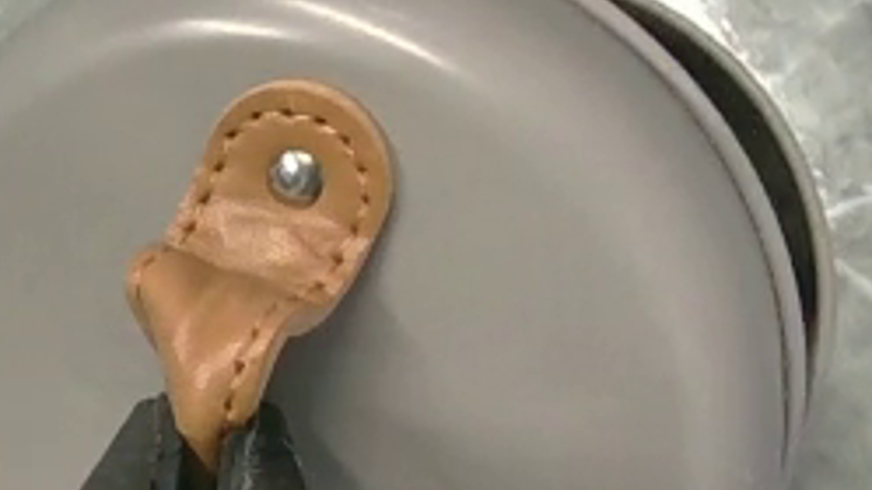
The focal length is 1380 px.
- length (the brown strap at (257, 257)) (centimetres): 3.4
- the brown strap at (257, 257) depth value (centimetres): 13.6
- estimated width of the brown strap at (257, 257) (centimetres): 1.8
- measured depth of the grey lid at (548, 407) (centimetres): 13.8
